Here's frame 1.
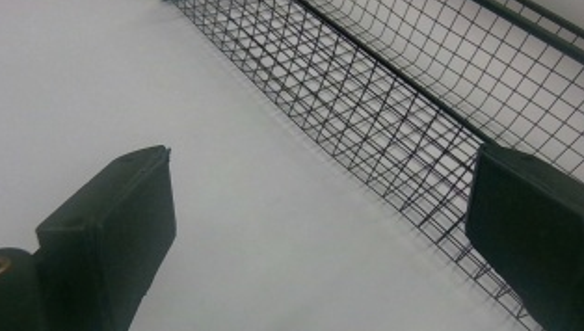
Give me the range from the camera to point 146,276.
Roughly 8.6 centimetres from the viewpoint.
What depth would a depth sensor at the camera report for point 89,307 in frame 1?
Approximately 6.9 centimetres.
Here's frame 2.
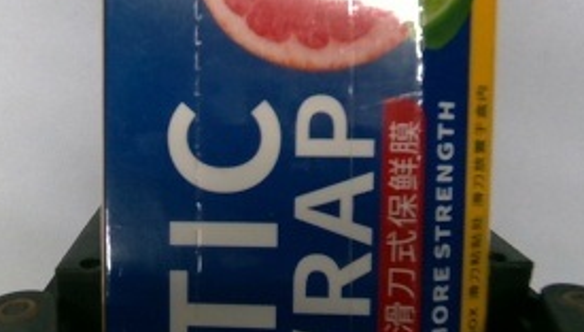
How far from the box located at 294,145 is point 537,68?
Around 10.5 centimetres.
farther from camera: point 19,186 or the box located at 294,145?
Point 19,186 is further away.
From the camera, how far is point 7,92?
The depth is 10.6 centimetres.
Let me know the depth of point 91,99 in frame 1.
Estimated at 24.7 centimetres.
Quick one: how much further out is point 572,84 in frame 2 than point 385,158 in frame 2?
Something like 8.0 centimetres.
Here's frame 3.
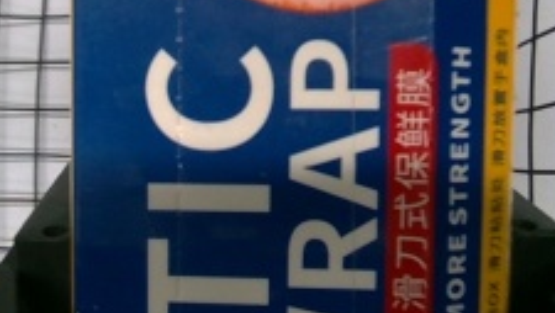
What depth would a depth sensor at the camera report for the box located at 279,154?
Roughly 5.7 centimetres.
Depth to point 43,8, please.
14.6 centimetres from the camera.
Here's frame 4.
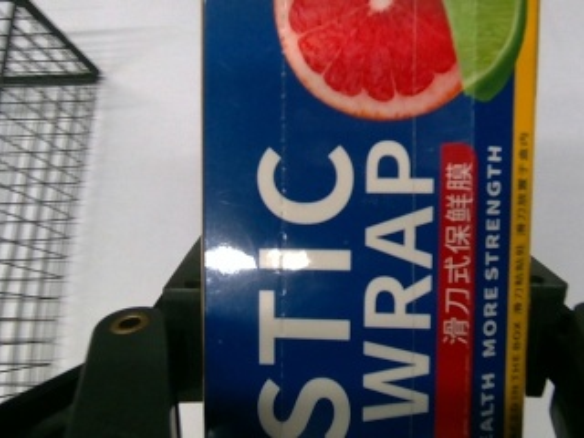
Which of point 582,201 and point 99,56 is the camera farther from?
The farther one is point 99,56.
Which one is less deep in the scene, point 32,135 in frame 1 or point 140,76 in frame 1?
Point 32,135 in frame 1 sits closer.
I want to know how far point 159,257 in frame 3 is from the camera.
Approximately 5.7 centimetres.
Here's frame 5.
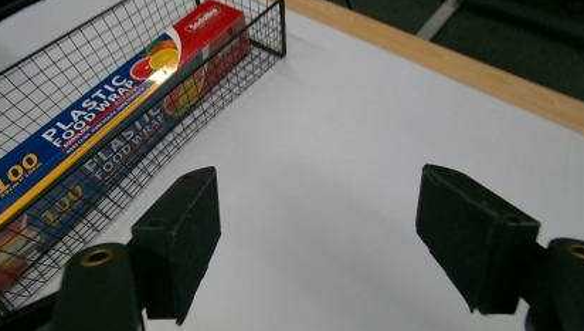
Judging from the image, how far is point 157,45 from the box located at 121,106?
The distance is about 8.3 centimetres.
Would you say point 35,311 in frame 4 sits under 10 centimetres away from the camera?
nope
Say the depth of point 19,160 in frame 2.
About 10.7 centimetres.
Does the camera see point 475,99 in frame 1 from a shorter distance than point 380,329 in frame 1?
nope
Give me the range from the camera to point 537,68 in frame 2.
Looks like 13.4 centimetres.
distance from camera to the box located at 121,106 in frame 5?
27.1 centimetres, roughly.
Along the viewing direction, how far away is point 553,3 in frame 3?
Roughly 14.4 centimetres.
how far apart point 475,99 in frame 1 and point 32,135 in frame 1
Roughly 31.6 centimetres in a straight line.
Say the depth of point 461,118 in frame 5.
The depth is 33.8 centimetres.
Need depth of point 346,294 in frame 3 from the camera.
I'd say 5.9 centimetres.
